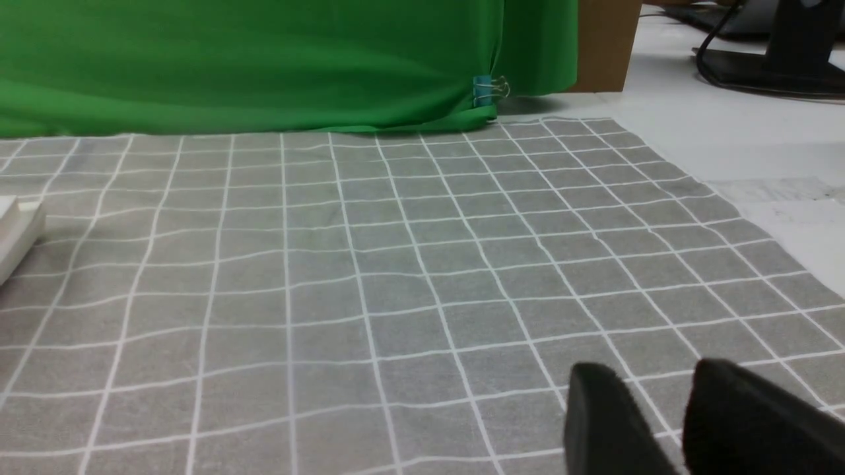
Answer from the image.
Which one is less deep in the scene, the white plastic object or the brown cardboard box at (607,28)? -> The white plastic object
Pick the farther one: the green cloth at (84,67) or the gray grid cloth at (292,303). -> The green cloth
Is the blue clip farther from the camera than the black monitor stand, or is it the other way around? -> The black monitor stand
